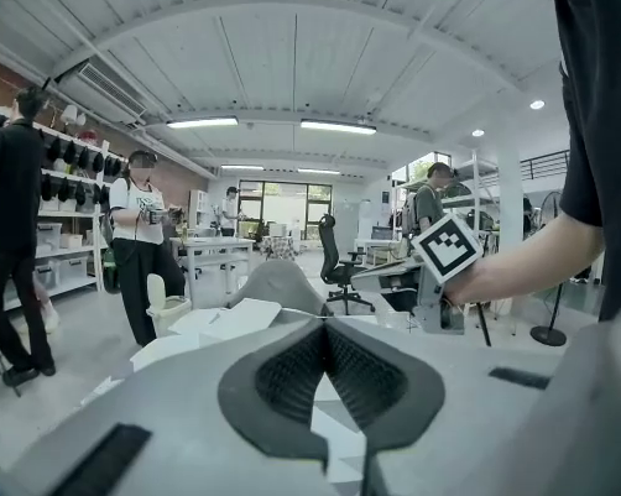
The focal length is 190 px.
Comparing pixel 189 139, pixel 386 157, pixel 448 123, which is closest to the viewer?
pixel 448 123

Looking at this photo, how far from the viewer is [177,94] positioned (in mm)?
1993

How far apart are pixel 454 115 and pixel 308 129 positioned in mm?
2730

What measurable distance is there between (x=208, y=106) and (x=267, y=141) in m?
1.702

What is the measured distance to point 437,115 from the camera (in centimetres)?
226.2

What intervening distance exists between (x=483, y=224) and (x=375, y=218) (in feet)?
10.062

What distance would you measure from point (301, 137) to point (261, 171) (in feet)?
5.014

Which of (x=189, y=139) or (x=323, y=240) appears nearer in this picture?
(x=323, y=240)

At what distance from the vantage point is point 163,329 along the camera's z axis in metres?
1.104

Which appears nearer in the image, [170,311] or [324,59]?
[170,311]

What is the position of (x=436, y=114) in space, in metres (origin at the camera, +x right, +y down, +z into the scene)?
(2.063, -2.161, 2.237)

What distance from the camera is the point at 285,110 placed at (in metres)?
2.666

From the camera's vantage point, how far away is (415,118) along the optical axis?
248.0 cm

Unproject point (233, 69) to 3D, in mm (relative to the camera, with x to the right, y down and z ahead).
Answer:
(-1029, -2229, 1681)

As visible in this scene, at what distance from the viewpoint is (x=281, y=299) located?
1065mm

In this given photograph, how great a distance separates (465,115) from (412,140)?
1.118 meters

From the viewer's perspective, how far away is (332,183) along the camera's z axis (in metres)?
4.745

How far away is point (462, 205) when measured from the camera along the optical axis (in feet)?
7.245

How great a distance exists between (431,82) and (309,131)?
8.008 feet

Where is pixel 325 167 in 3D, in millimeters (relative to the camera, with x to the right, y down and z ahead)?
(396, -2106, 4602)

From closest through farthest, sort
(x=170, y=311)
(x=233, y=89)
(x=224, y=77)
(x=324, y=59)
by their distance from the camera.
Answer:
(x=170, y=311) → (x=324, y=59) → (x=224, y=77) → (x=233, y=89)

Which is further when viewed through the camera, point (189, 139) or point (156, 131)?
point (189, 139)

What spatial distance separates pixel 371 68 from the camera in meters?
1.591
